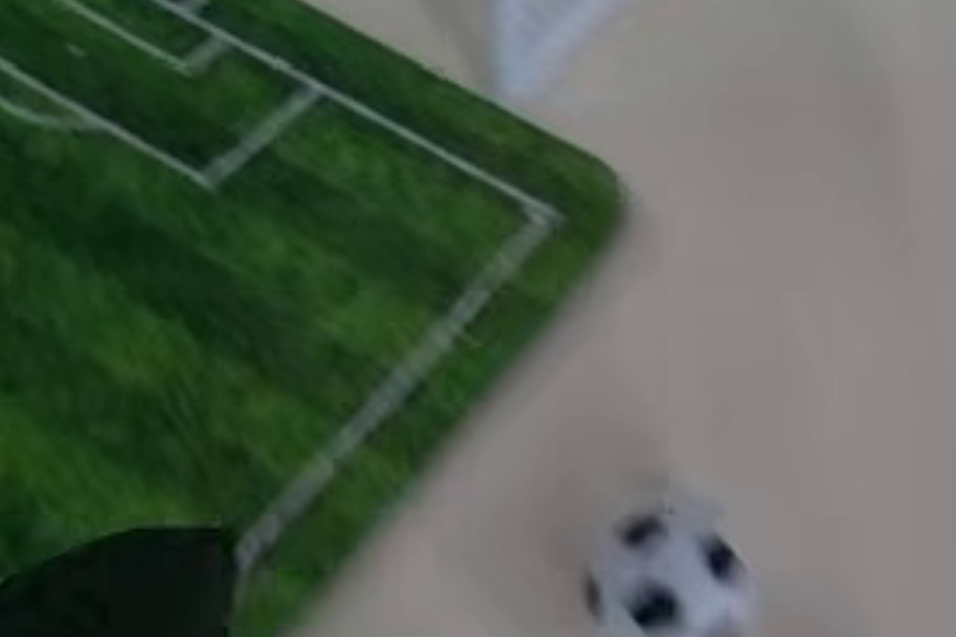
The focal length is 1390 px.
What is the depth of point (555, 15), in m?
0.26
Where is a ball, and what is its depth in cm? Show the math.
Position in the image: (663, 582)
Edges: (600, 632), (738, 555)
Apparent span = sqrt((738 - 600)**2 + (632 - 555)**2) = 158 px
True span ~ 2.1 cm
Depth = focal length * true span / apparent span = 1390 * 2.1 / 158 = 18.5 cm
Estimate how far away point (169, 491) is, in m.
0.20
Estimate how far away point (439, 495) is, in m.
0.20
